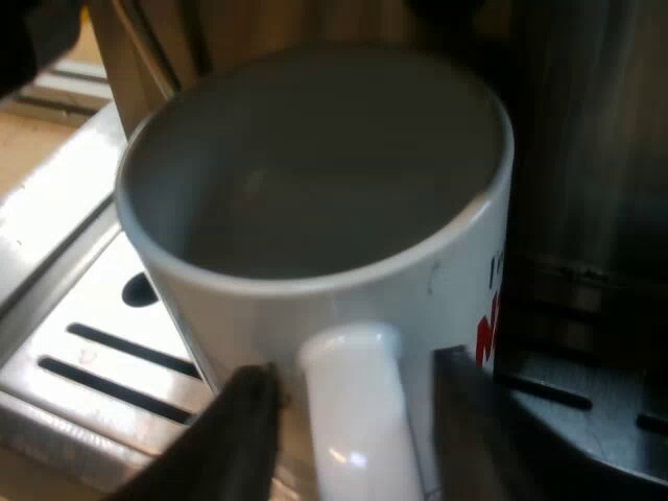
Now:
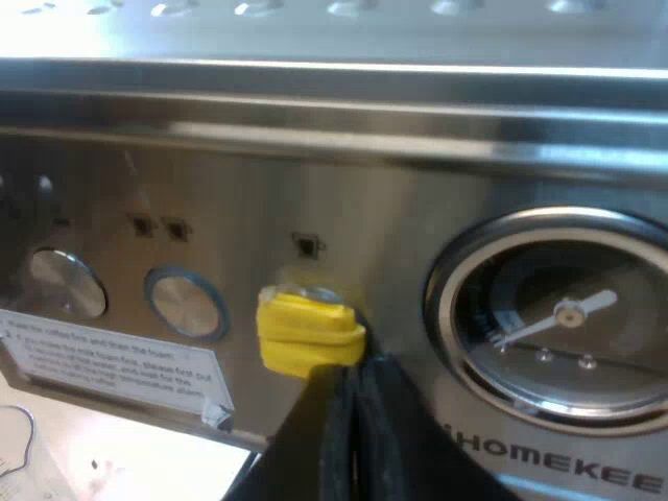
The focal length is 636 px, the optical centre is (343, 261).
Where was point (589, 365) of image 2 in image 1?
out of view
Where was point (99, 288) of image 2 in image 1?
out of view
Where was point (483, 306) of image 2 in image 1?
out of view
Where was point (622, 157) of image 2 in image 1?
out of view
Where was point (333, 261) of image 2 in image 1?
out of view
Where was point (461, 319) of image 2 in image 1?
out of view
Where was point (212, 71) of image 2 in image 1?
out of view
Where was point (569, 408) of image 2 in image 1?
out of view
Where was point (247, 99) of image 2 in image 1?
out of view
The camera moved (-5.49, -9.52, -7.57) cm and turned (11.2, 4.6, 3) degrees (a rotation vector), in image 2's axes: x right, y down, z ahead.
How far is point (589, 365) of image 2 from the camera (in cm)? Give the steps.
Same point in image 1: out of view, so can't triangulate
Depth by eye ≈ 10.1 cm
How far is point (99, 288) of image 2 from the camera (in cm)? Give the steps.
Same point in image 1: out of view, so can't triangulate
Depth by eye ≈ 12.5 cm
